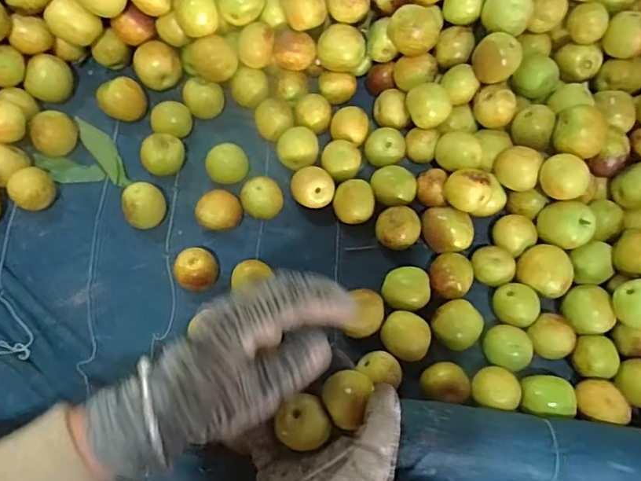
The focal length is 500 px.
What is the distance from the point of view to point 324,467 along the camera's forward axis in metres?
0.322

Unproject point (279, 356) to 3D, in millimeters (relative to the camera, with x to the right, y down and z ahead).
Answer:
(-24, 66, 286)

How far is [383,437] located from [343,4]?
36.0 centimetres

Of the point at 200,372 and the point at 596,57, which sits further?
the point at 596,57

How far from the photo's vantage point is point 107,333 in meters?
0.409

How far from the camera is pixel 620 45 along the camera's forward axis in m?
0.452

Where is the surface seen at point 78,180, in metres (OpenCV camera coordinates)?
(-0.221, -0.055, 0.454)

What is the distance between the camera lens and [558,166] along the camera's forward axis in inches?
16.45

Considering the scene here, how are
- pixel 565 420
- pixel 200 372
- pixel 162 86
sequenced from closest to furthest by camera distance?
1. pixel 200 372
2. pixel 565 420
3. pixel 162 86

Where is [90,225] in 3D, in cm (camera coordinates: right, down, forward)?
(-20.5, -1.4, 44.4)

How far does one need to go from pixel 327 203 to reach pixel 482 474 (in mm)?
243

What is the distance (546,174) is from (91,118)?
41.7 cm

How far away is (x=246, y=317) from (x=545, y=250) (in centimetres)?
27.8

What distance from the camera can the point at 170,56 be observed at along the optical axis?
0.473m

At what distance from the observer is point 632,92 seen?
0.469 metres

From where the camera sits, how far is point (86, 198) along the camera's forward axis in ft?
1.481

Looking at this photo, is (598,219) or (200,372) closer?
(200,372)

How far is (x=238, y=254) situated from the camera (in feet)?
1.464

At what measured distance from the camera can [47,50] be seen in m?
0.470

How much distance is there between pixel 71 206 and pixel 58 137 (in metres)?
0.063

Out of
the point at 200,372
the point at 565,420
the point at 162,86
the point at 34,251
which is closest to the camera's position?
the point at 200,372

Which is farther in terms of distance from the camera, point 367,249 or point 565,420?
point 367,249

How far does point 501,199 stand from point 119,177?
1.136ft
